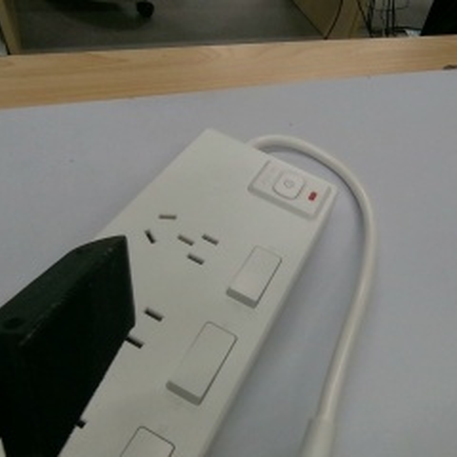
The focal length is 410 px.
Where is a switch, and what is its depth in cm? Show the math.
Location: (189, 383)
Edges: (182, 397), (220, 329)
Span in pixels = sqrt((220 - 182)**2 + (397 - 329)**2) = 78 px
Real span ~ 2.9 cm
Distance from the camera = focal length * real span / span in pixels = 410 * 2.9 / 78 = 15.2 cm
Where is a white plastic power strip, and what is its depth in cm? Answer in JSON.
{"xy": [219, 225], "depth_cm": 19.8}
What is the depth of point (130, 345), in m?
0.154
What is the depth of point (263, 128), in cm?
28.9
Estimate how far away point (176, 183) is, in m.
0.210
